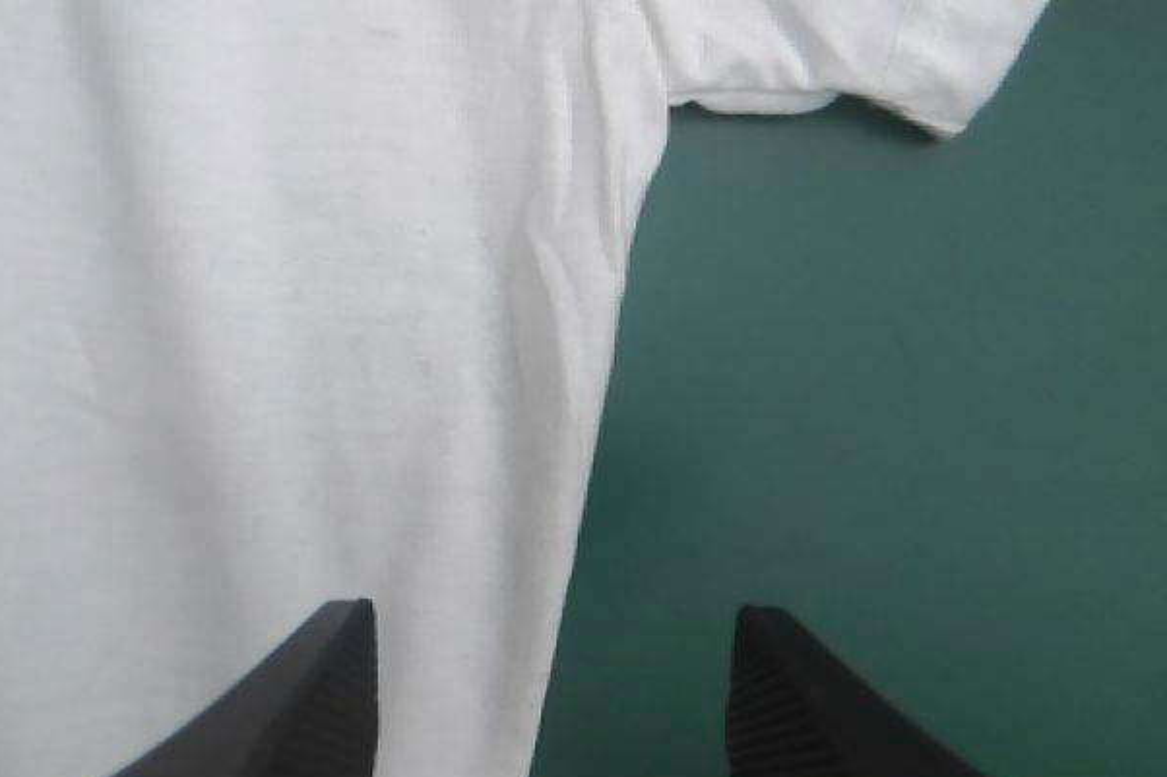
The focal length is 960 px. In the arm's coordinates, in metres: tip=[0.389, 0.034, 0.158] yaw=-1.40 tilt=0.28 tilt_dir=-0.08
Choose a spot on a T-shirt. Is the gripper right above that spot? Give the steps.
T-shirt: pixel (278, 266)
Spot straight below the gripper: (523, 542)
Gap right in the image ≈ -0.049 m
Gap up in the image ≈ 0.055 m
Image right, in the arm's axes = (cos(yaw), sin(yaw)) = (cos(-1.40), sin(-1.40)) = (0.170, -0.985)
Image up, in the arm's axes = (-sin(yaw), cos(yaw)) = (0.985, 0.170)
Move = gap right · image right + gap up · image up = -0.049 · (0.170, -0.985) + 0.055 · (0.985, 0.170) = (0.046, 0.058) m
Goal = tip + move = (0.389, 0.034) + (0.046, 0.058) = (0.435, 0.092) m
Length of the move = √(0.046² + 0.058²) = 0.074 m
Lined up (within 0.02 m)? 0.074 ≥ 0.02, so no
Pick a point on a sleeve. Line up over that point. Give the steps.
Sleeve: pixel (927, 59)
Spot straight below the gripper: (523, 542)
Gap right in the image ≈ 0.080 m
Gap up in the image ≈ 0.101 m
Image right, in the arm's axes = (cos(yaw), sin(yaw)) = (cos(-1.40), sin(-1.40)) = (0.170, -0.985)
Image up, in the arm's axes = (-sin(yaw), cos(yaw)) = (0.985, 0.170)
Move = gap right · image right + gap up · image up = 0.080 · (0.170, -0.985) + 0.101 · (0.985, 0.170) = (0.113, -0.062) m
Goal = tip + move = (0.389, 0.034) + (0.113, -0.062) = (0.502, -0.028) m
Length of the move = √(0.113² + (-0.062)²) = 0.129 m
Lined up already (within 0.02 m)? 0.129 ≥ 0.02, so no
